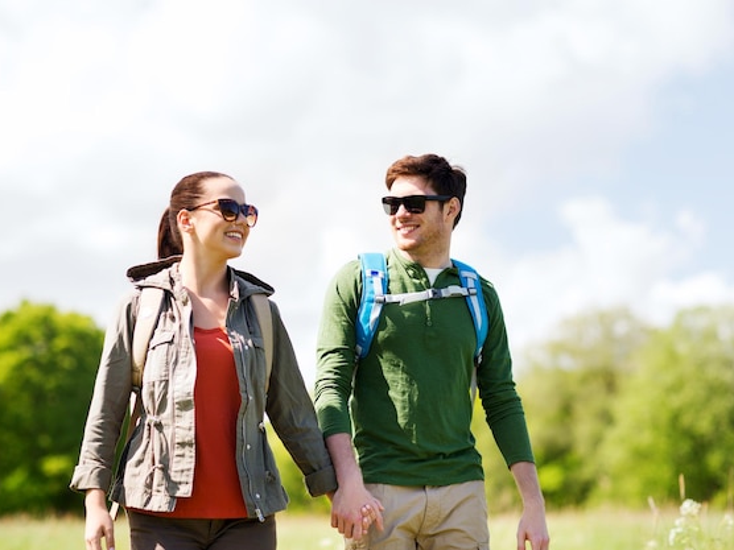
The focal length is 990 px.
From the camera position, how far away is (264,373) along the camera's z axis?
4546mm

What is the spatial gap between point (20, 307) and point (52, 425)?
257 inches

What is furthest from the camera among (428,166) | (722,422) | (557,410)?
(557,410)

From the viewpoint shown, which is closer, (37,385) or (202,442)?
(202,442)

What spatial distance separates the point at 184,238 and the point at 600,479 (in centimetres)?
4843

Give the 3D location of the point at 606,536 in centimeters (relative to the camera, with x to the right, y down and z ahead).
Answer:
(320, 349, 1329)

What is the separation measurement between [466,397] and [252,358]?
50.2 inches

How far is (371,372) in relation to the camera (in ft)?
16.5

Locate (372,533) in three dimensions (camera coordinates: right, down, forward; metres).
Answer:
(0.03, 1.28, 4.91)

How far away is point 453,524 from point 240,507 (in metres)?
1.19

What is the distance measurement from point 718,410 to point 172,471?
140ft

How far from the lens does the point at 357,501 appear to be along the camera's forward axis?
4.57 meters

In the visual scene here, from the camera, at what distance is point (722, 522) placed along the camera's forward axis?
799cm

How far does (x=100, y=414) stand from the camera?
14.4ft

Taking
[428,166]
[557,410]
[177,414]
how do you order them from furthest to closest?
1. [557,410]
2. [428,166]
3. [177,414]

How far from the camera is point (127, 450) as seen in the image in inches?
175

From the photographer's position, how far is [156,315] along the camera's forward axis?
452cm

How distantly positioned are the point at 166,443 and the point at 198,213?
1087 mm

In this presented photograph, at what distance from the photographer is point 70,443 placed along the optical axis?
4545cm

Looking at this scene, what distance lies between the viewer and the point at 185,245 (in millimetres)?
4745

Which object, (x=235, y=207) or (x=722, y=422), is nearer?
(x=235, y=207)

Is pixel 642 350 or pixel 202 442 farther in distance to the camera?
pixel 642 350

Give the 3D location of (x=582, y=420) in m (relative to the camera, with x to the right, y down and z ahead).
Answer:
(11.11, 7.47, 51.18)
